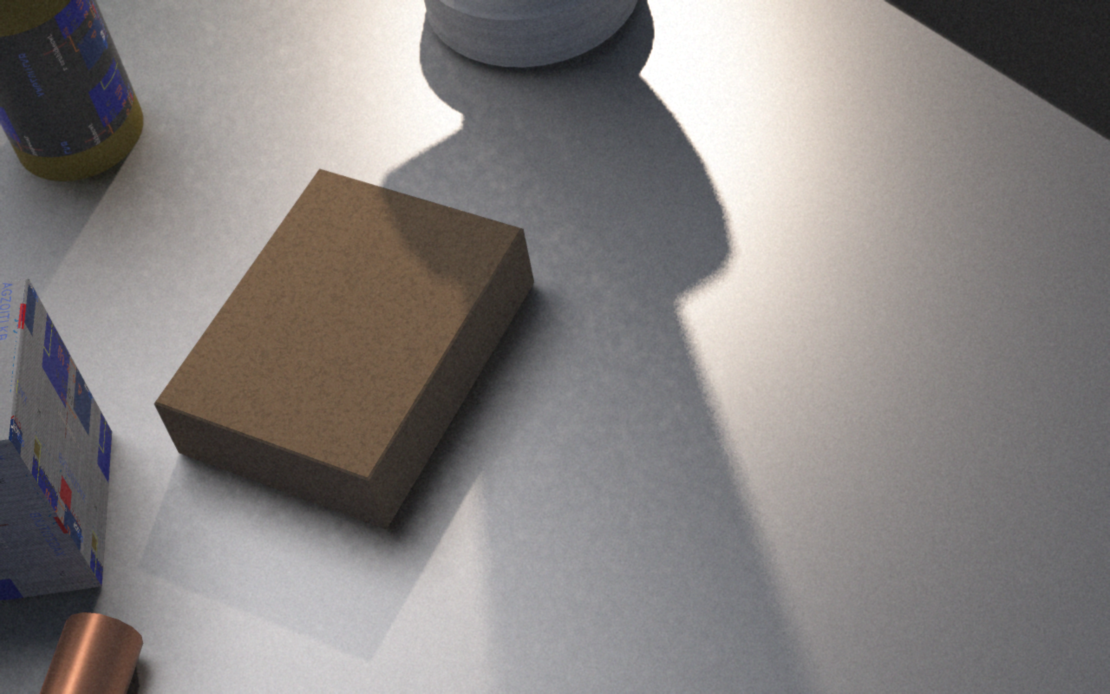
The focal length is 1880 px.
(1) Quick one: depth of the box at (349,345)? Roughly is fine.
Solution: about 677 mm
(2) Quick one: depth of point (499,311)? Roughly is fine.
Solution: about 704 mm
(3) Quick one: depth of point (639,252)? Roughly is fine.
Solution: about 730 mm
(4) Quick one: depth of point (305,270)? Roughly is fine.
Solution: about 701 mm
